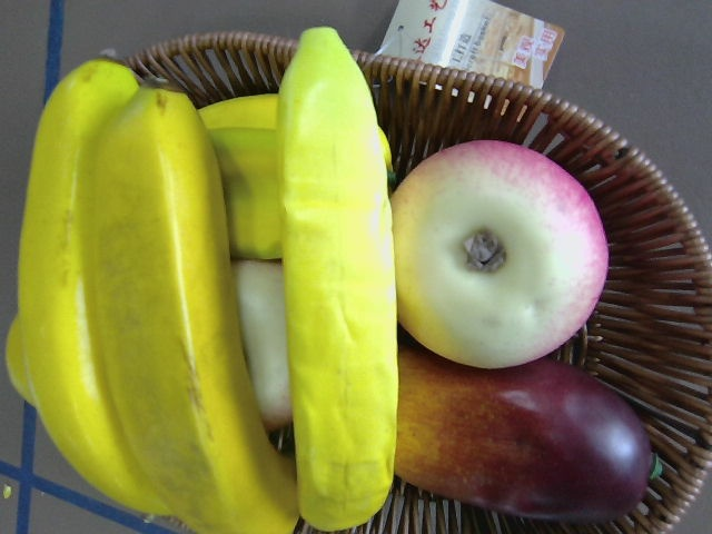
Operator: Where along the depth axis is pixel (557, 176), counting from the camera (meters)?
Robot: 0.164 m.
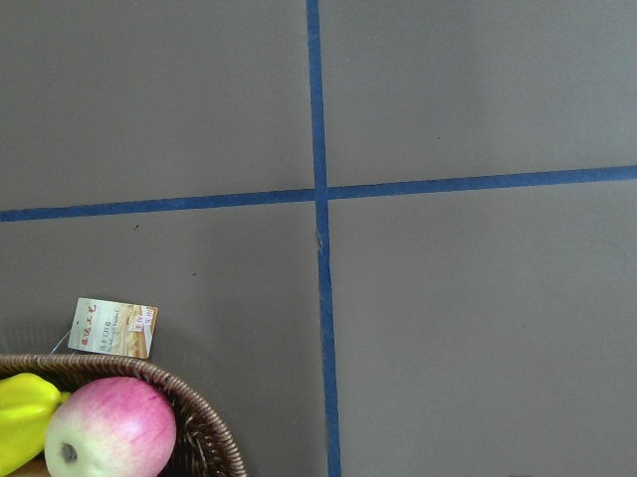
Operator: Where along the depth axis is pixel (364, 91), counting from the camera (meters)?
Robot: 0.372 m.
